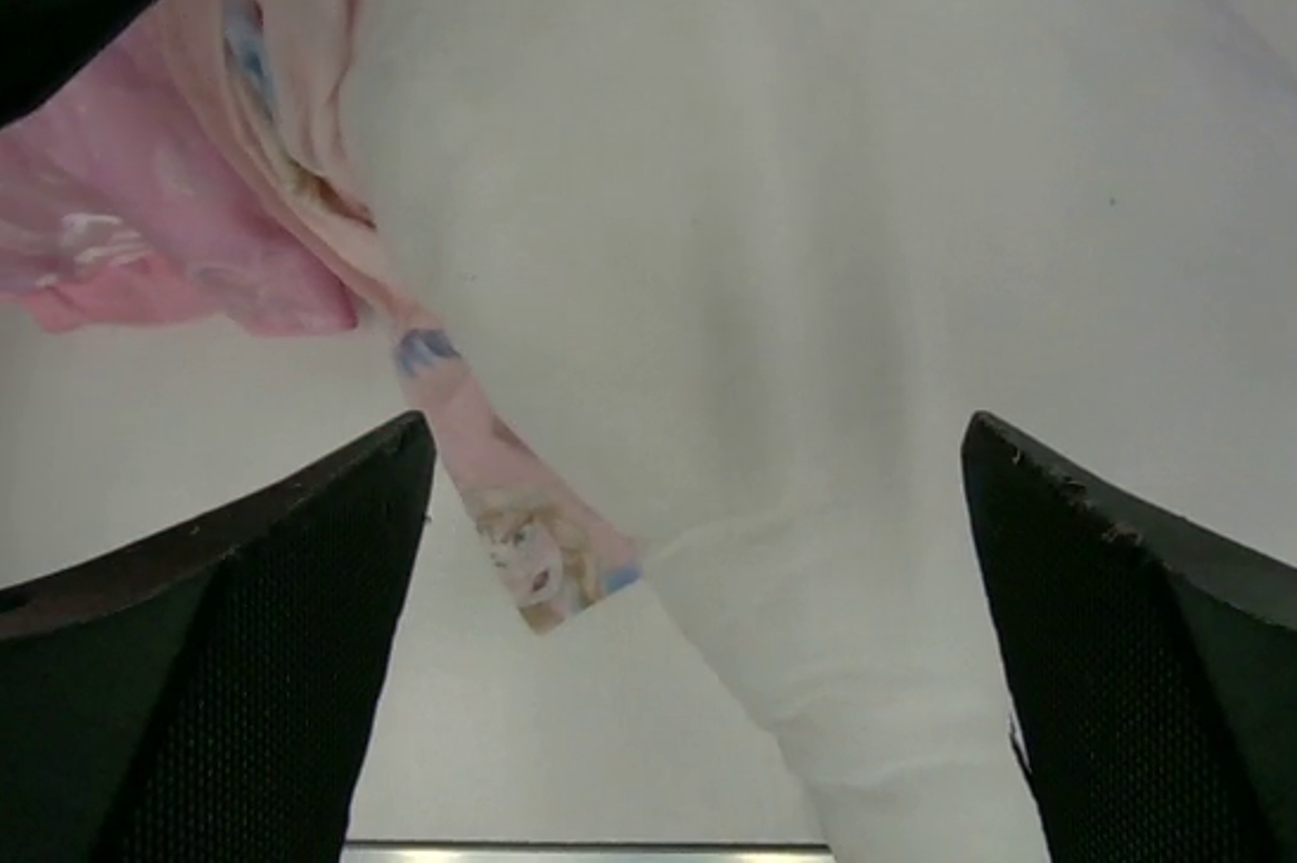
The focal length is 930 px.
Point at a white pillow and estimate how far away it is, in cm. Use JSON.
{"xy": [861, 200], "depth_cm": 25.6}
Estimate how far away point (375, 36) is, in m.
0.322
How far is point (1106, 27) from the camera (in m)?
0.258
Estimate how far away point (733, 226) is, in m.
0.263
